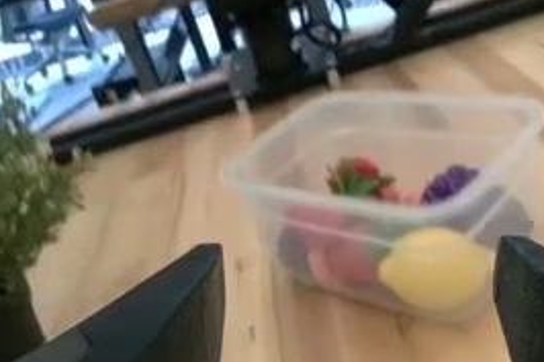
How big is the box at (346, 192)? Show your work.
Physical span ≈ 17.8 cm
Endpoints: (223, 178), (531, 215)
Span in pixels = √((531 − 223)² + (215 − 178)²) = 310 px
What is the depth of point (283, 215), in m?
0.381
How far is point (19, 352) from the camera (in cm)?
36.7
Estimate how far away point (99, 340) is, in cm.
7.1
